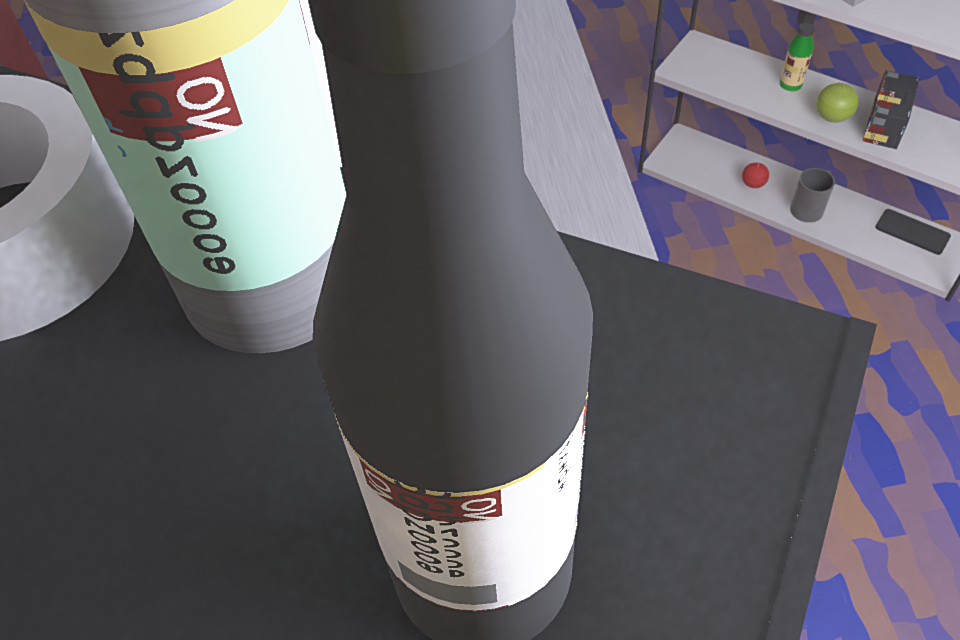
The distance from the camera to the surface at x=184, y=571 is three hundred nine millimetres.
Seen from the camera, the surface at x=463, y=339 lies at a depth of one hundred sixty-four millimetres.
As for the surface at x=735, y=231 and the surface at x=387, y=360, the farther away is the surface at x=735, y=231.
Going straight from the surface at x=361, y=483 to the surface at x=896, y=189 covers two thousand two hundred twenty-eight millimetres.
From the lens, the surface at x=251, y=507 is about three hundred twenty-two millimetres away.
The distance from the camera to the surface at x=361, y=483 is two hundred twenty-two millimetres.
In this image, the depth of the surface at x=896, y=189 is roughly two thousand one hundred seventy-one millimetres.
